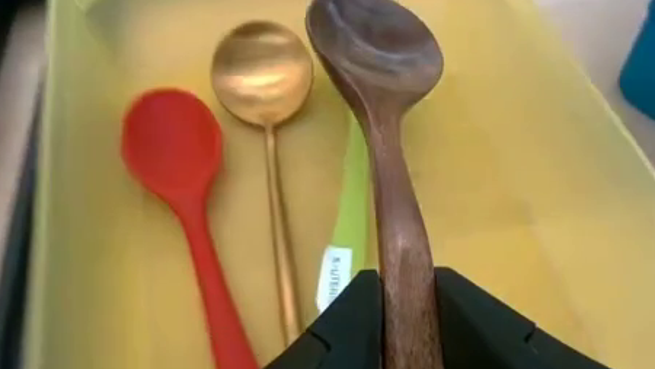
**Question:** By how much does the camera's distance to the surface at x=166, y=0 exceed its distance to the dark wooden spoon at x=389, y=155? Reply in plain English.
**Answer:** 0.126 meters.

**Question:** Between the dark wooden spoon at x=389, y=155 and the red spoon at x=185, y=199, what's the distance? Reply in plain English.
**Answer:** approx 0.104 meters

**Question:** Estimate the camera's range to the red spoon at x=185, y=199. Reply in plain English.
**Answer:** About 0.195 meters.

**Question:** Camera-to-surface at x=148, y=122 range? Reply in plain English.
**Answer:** The surface at x=148, y=122 sits about 0.210 meters away.

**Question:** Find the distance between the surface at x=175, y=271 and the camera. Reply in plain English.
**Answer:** 0.193 meters.

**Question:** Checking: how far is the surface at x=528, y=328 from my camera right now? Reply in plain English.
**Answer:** 0.072 meters from the camera.

